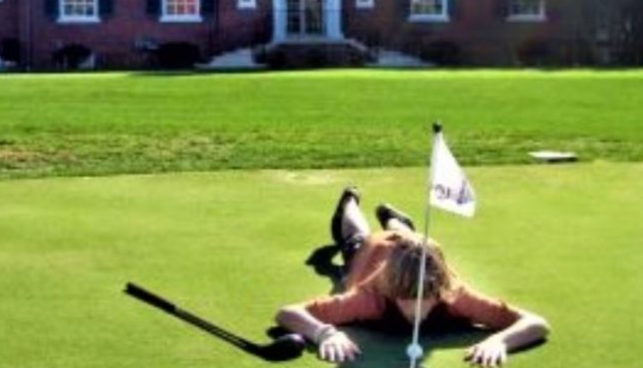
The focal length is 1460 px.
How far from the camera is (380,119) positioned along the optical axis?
18325mm

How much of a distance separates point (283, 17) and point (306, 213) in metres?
29.7

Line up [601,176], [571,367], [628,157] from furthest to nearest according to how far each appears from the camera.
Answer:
[628,157]
[601,176]
[571,367]

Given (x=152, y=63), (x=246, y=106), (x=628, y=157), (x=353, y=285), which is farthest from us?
(x=152, y=63)

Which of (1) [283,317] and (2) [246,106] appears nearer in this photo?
(1) [283,317]

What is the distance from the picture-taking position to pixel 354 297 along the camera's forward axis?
6.08 metres

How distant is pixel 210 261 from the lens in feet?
24.9

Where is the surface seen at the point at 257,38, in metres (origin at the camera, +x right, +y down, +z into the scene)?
(-1.68, -3.83, 38.46)

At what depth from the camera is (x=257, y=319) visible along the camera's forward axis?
6216mm

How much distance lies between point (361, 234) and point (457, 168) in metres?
1.97

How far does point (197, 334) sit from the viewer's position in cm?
591

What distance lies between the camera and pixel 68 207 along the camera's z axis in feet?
31.8

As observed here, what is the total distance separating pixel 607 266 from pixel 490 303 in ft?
5.16

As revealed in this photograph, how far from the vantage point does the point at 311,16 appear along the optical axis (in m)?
39.1

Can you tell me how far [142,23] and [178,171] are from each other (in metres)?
26.2

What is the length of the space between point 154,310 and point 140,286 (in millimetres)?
613

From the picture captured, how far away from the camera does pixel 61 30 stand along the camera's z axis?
125 ft

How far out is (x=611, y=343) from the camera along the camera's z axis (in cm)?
576

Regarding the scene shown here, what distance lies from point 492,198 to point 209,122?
7731mm

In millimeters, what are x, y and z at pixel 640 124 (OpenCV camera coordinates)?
(3861, -724, 17600)

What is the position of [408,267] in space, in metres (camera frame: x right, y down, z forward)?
(0.35, 0.34, 5.87)

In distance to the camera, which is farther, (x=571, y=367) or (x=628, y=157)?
(x=628, y=157)

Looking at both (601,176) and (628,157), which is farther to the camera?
(628,157)
